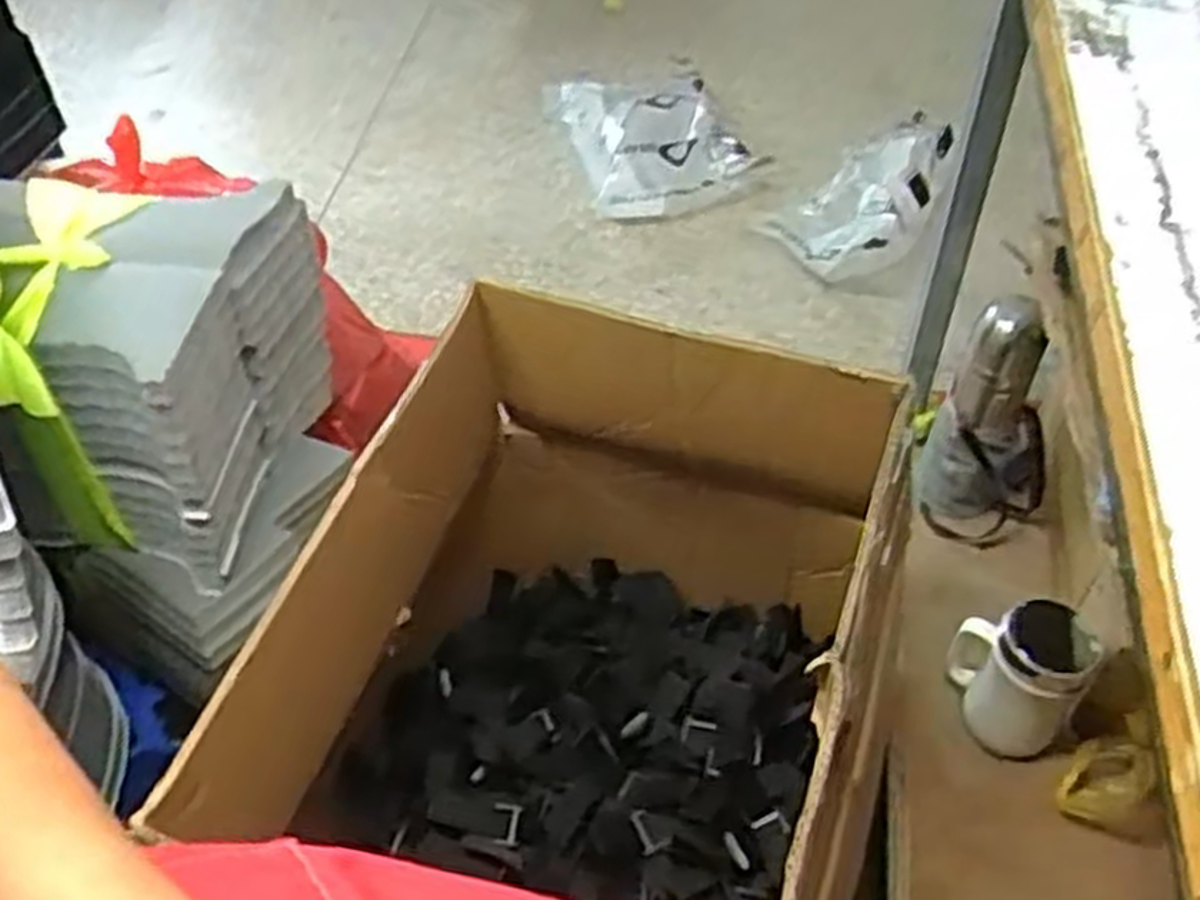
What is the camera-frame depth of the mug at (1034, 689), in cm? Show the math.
Edge pixels: (1025, 600), (1024, 759)
True size parallel to the image plane ≈ 13.4 cm
Apparent size = √((1025 - 1024)² + (759 - 600)²) = 159 px
Focal length ≈ 1130 px
Depth = focal length · true size / apparent size = 1130 · 13.4 / 159 = 95.2 cm
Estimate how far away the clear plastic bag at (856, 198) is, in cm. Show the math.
Edge pixels: (792, 257), (953, 130)
True size parallel to the image plane ≈ 30.5 cm
Apparent size = √((953 - 792)² + (257 - 130)²) = 205 px
Depth = focal length · true size / apparent size = 1130 · 30.5 / 205 = 168.1 cm
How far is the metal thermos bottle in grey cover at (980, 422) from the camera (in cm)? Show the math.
Edge pixels: (992, 301), (987, 548)
True size parallel to the image plane ≈ 22.8 cm
Apparent size = √((992 - 987)² + (548 - 301)²) = 247 px
Depth = focal length · true size / apparent size = 1130 · 22.8 / 247 = 104.3 cm
